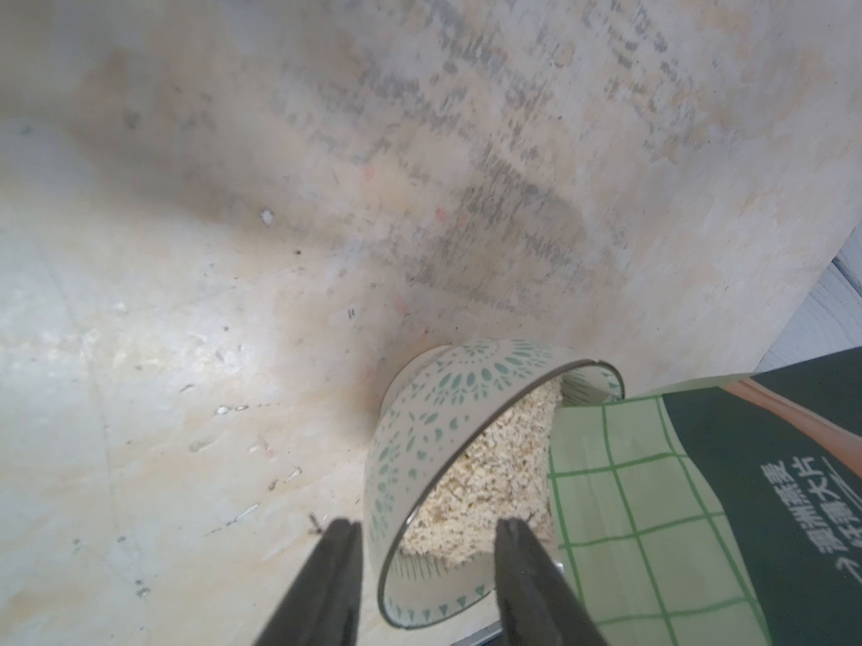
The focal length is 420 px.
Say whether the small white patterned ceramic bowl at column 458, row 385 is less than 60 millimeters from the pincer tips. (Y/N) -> Y
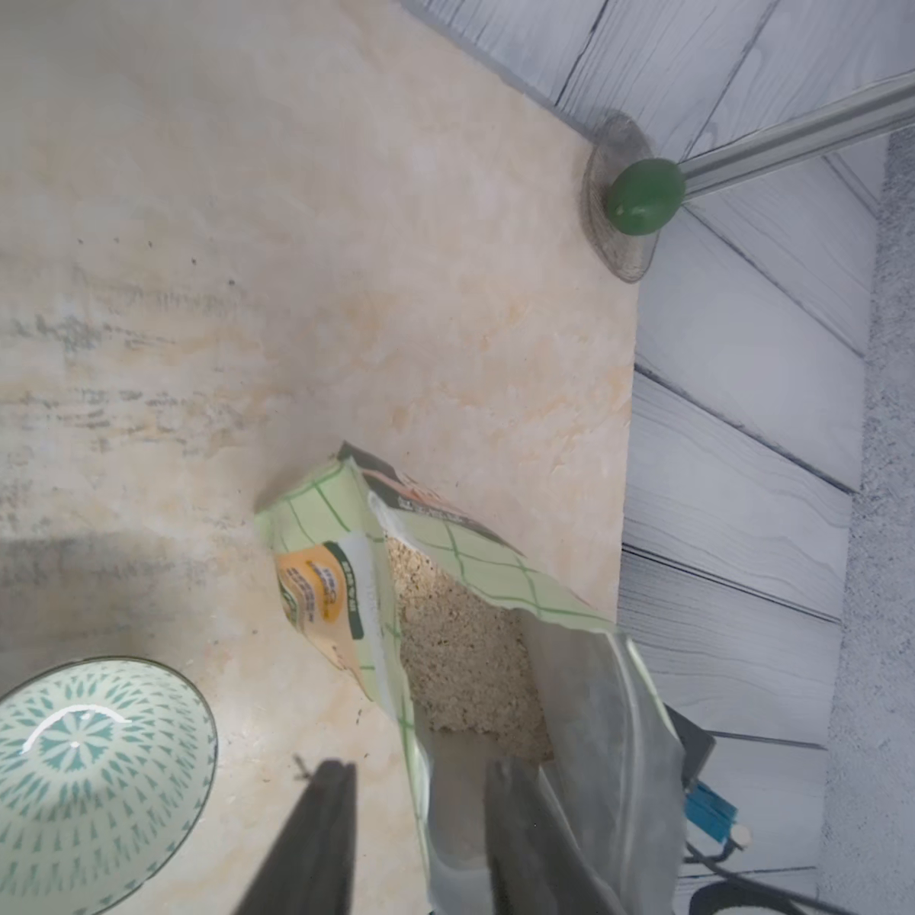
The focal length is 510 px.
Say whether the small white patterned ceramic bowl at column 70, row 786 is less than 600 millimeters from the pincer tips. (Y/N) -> Y
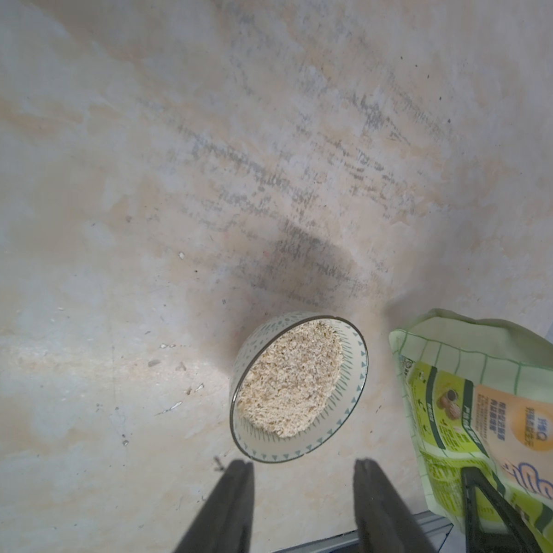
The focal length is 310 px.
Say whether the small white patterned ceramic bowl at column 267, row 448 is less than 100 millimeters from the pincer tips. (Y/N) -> N
